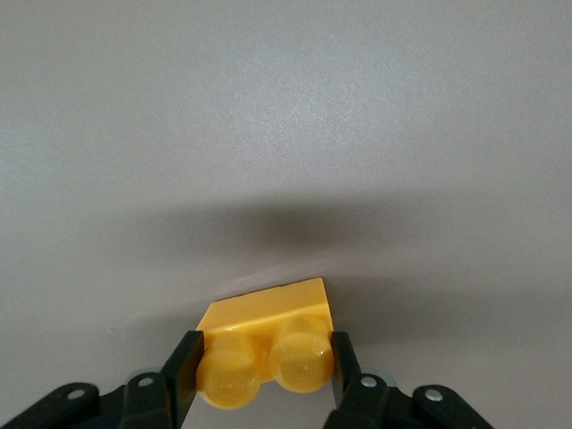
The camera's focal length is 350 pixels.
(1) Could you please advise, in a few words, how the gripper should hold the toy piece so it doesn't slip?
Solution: Grip both sides firmly and evenly.
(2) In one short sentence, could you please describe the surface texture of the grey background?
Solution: It looks plain and mostly smooth, with a faint fine grain and a soft sheen.
(3) Work out how far the block @ (268, 332) is from the camera's viewpoint. Measure in mm.
Solution: About 155 mm.
(4) Give an estimate of the distance between the block @ (268, 332) and point (96, 241). Measure in mm.
Solution: About 113 mm.
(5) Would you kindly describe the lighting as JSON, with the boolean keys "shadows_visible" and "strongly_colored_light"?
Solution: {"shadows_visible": true, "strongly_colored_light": false}
